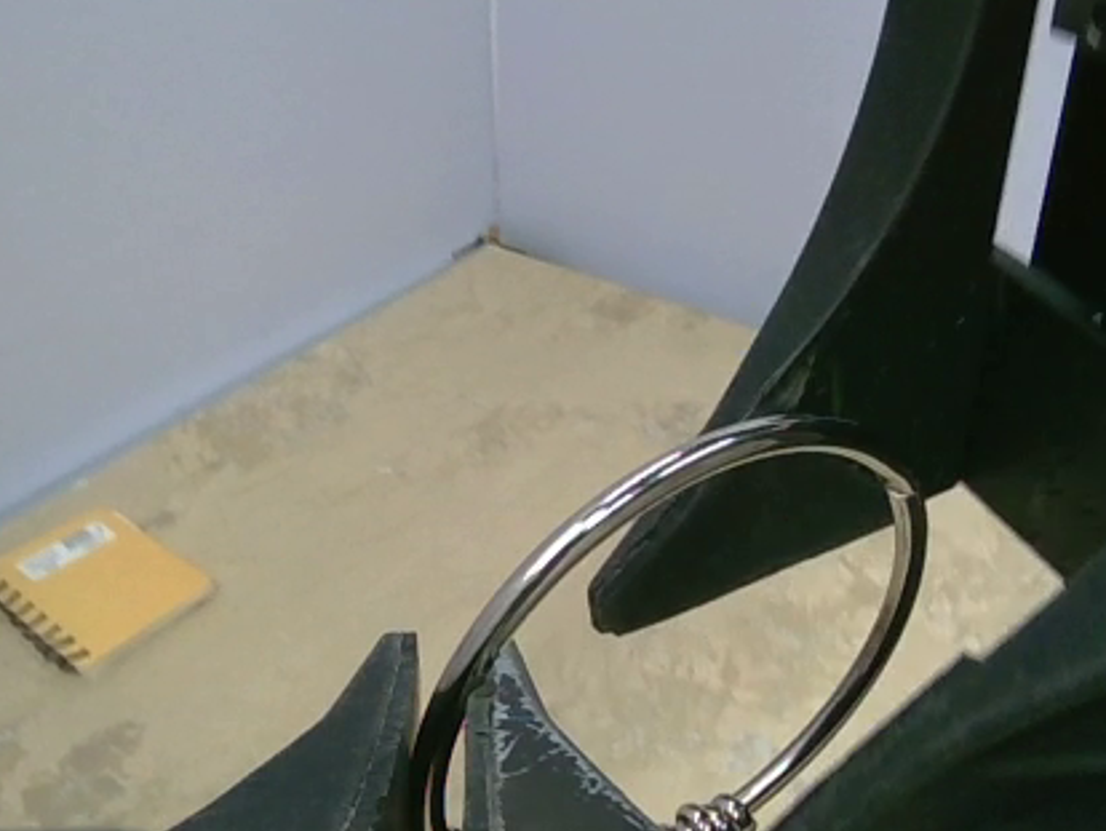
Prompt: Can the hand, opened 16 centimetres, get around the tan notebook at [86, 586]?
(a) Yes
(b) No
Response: a

